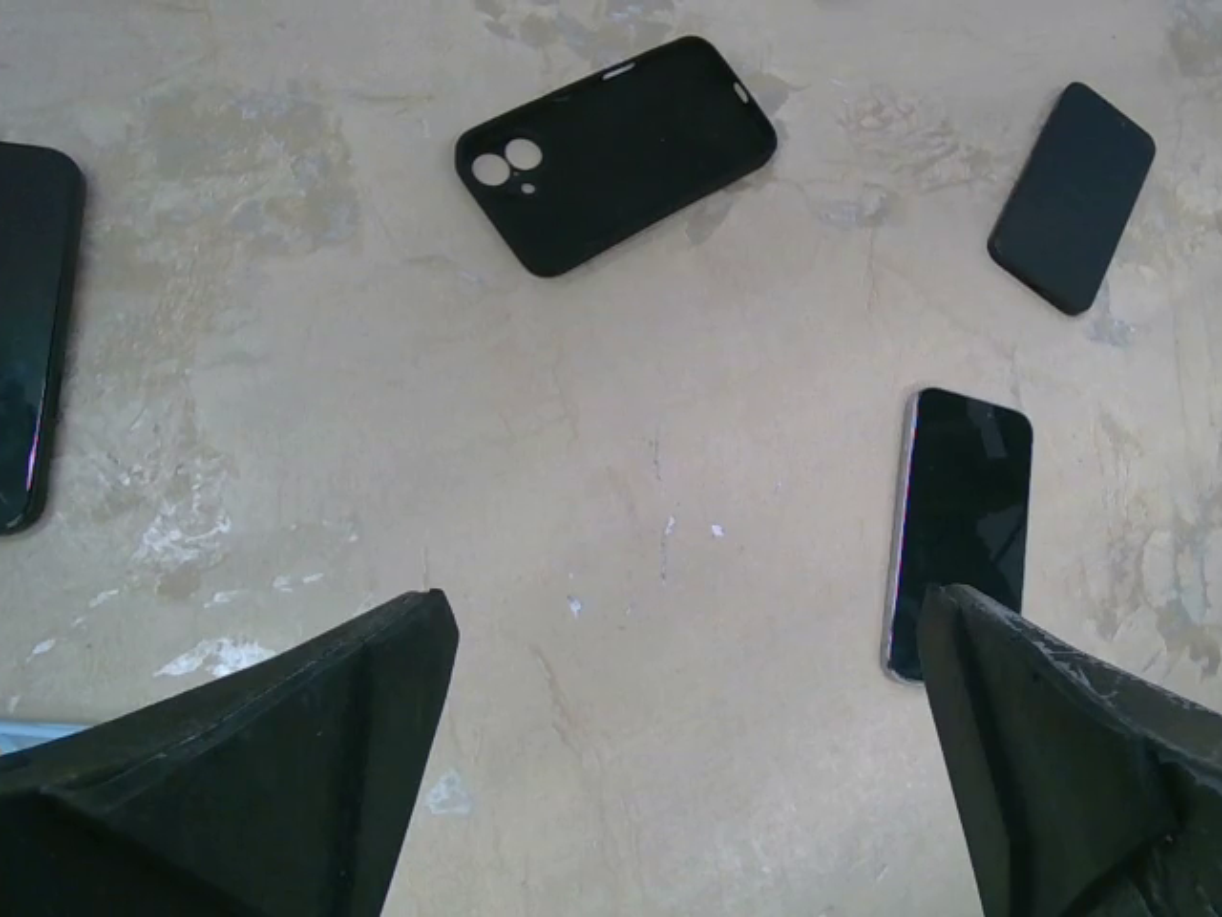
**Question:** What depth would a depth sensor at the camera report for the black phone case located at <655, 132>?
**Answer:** 0.401 meters.

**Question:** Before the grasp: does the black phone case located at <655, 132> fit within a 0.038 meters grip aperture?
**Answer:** Nope.

